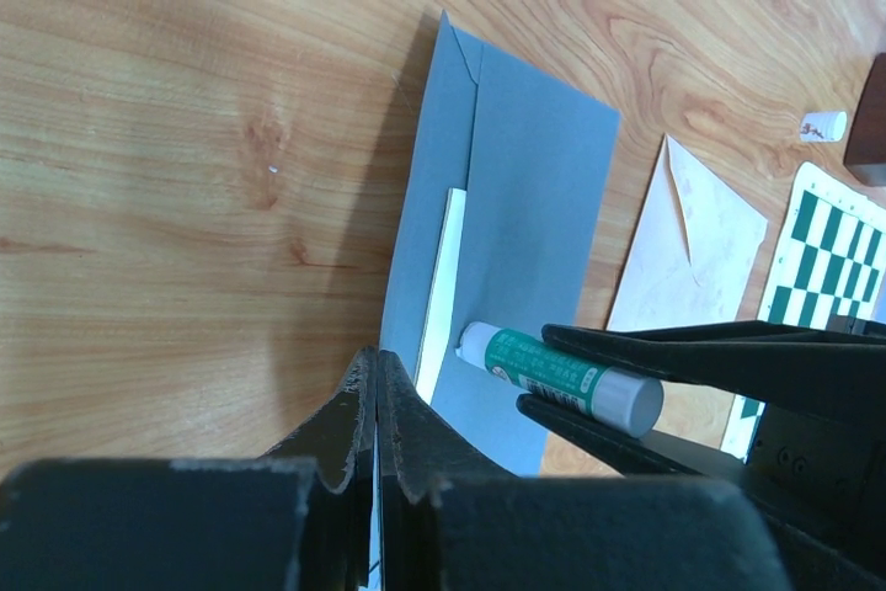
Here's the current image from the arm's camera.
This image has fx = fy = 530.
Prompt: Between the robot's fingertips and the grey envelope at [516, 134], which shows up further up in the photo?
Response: The grey envelope at [516, 134]

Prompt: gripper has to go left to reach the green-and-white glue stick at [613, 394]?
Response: No

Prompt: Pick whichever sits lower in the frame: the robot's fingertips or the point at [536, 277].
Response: The robot's fingertips

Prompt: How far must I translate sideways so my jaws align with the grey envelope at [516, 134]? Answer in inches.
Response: Right by 2.1 in

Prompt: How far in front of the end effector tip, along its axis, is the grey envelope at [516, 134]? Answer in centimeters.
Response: 10.1 cm

